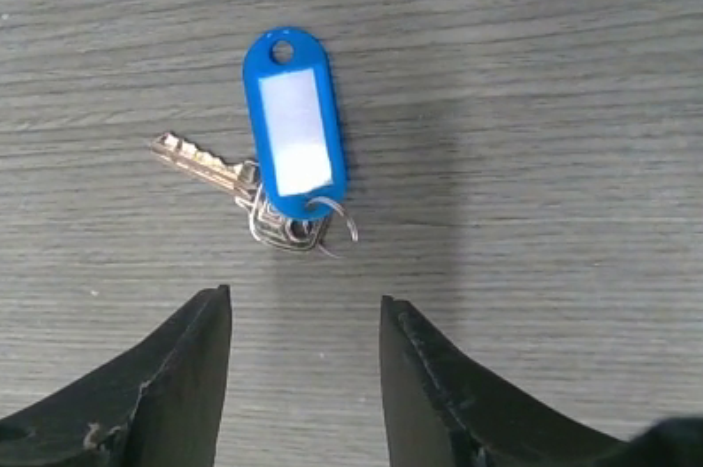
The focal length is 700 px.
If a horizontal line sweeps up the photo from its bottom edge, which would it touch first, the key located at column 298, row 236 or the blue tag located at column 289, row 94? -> the key
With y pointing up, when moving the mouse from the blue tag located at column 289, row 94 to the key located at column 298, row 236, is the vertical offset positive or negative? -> negative
